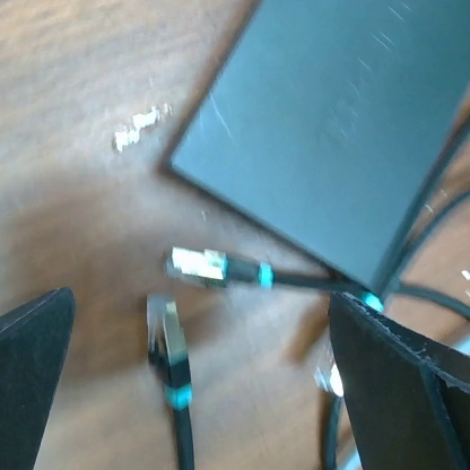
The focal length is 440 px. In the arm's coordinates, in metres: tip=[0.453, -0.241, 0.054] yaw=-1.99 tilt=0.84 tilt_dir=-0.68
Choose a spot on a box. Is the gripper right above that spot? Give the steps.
Box: pixel (354, 101)
Spot straight below the gripper: (177, 283)
Gap right in the image ≈ 0.067 m
Gap up in the image ≈ 0.076 m
Image right, in the arm's axes = (cos(yaw), sin(yaw)) = (cos(-1.99), sin(-1.99)) = (-0.407, -0.913)
Image up, in the arm's axes = (-sin(yaw), cos(yaw)) = (0.913, -0.407)
Move = gap right * image right + gap up * image up = 0.067 * (-0.407, -0.913) + 0.076 * (0.913, -0.407) = (0.042, -0.092) m
Goal = tip + move = (0.453, -0.241) + (0.042, -0.092) = (0.495, -0.333) m
Distance to move = sqrt(0.042^2 + (-0.092)^2) = 0.101 m
Lined up (within 0.02 m)? 0.101 >= 0.02, so no
